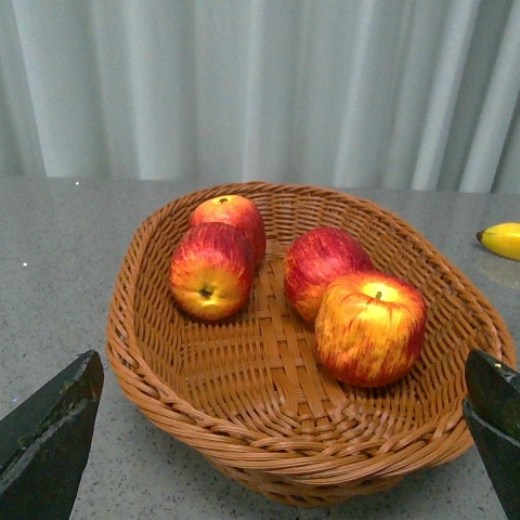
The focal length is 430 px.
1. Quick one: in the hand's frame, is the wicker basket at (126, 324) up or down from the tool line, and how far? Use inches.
Move the gripper 3.3in down.
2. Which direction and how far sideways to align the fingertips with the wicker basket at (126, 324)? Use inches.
Approximately 2.9in to the left.
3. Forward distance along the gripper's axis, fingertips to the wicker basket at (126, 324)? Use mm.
Roughly 123mm.
